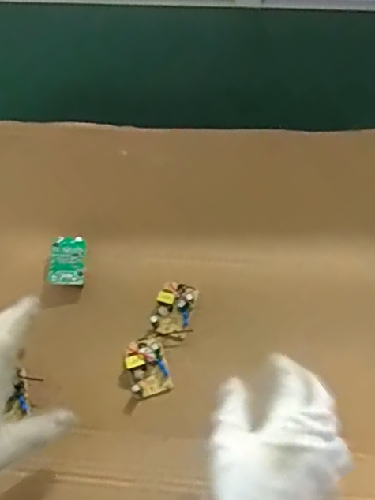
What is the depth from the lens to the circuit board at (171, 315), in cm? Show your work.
Edges: (181, 283), (168, 342)
Physical size parallel to the image plane ~ 5.7 cm
Size in pixels = sqrt((181 - 168)**2 + (342 - 283)**2) = 60 px
Focal length ~ 520 px
Distance from the camera = focal length * physical size / size in pixels = 520 * 5.7 / 60 = 49.4 cm
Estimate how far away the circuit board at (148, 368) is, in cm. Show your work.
Edges: (138, 339), (154, 396)
Physical size parallel to the image plane ~ 5.3 cm
Size in pixels = sqrt((154 - 138)**2 + (396 - 339)**2) = 59 px
Distance from the camera = focal length * physical size / size in pixels = 520 * 5.3 / 59 = 46.7 cm
